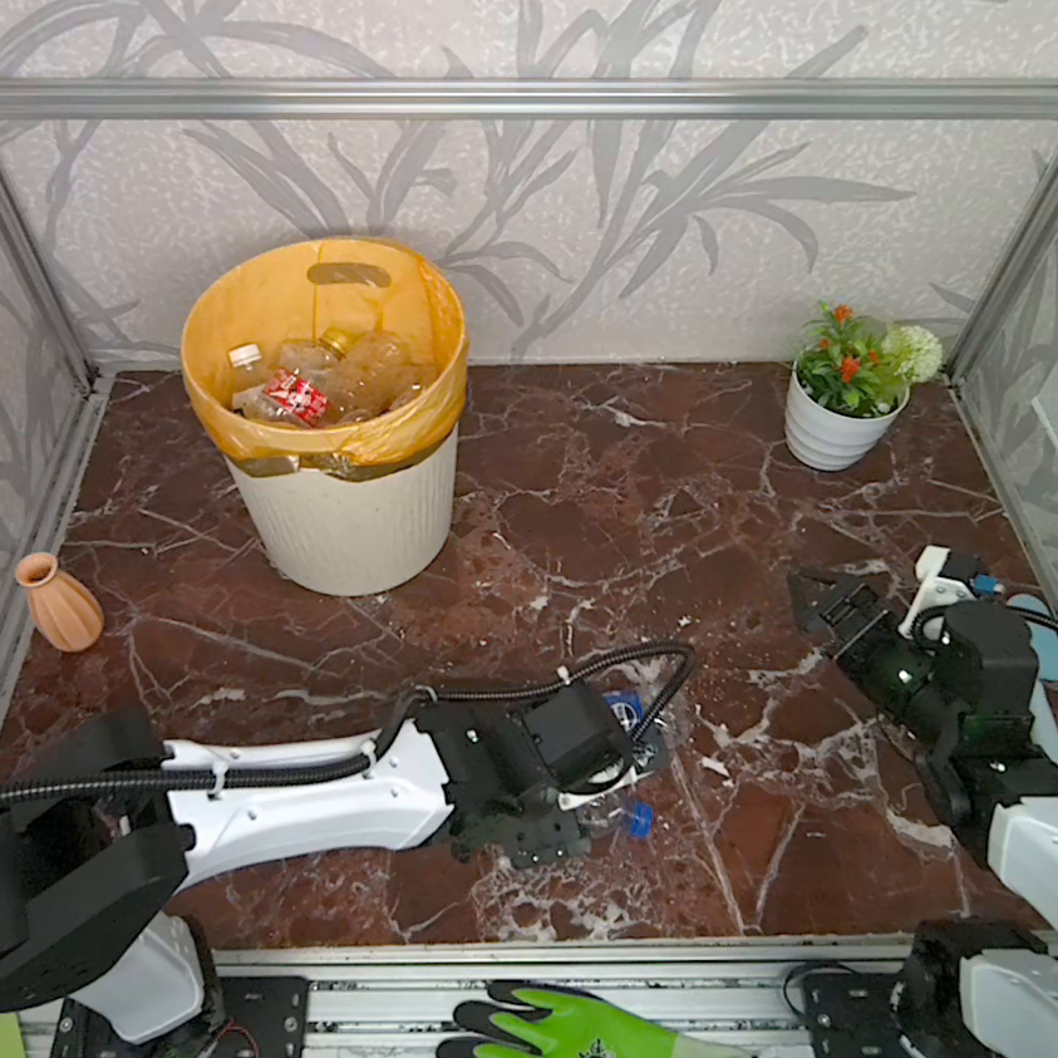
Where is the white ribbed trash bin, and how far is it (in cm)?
(348, 534), 90.5 cm
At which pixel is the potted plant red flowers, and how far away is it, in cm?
(854, 375), 101.6 cm
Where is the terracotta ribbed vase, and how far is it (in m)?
(59, 606), 0.906 m
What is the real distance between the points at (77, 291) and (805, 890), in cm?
105.3
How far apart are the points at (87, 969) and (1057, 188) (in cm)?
115.4
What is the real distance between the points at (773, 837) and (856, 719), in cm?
15.5
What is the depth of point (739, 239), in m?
1.125
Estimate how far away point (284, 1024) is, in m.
0.745
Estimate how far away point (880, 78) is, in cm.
96.7
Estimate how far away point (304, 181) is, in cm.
105.6
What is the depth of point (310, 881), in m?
0.825
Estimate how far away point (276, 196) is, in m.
1.073
